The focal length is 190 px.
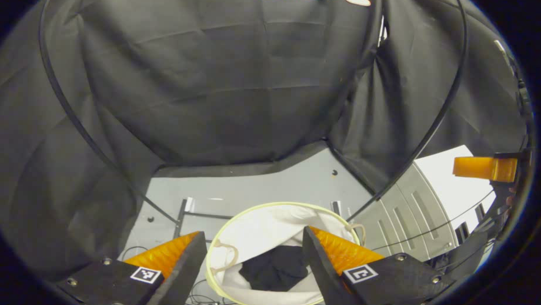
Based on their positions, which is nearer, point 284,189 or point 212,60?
point 212,60

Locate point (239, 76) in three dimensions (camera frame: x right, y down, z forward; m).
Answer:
(-0.131, -0.370, 0.742)

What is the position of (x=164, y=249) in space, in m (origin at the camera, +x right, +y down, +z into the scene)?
(-0.077, 0.085, 0.108)

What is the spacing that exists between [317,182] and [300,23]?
39.49 inches

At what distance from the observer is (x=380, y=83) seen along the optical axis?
2.745ft

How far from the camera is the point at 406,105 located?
81.6 cm

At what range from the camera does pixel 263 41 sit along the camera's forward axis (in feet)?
2.129

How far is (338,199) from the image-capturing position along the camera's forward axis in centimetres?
108.8

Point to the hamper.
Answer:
(230, 295)

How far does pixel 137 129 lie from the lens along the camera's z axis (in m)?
0.872

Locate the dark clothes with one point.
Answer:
(274, 268)

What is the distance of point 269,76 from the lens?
2.500ft

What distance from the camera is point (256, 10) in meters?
0.559

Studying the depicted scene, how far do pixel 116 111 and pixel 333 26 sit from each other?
1207 millimetres

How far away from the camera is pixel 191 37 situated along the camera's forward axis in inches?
23.29

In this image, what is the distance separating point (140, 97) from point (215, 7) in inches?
23.88

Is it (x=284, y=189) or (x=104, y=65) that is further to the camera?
(x=284, y=189)

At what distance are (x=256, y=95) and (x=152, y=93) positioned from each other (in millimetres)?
516
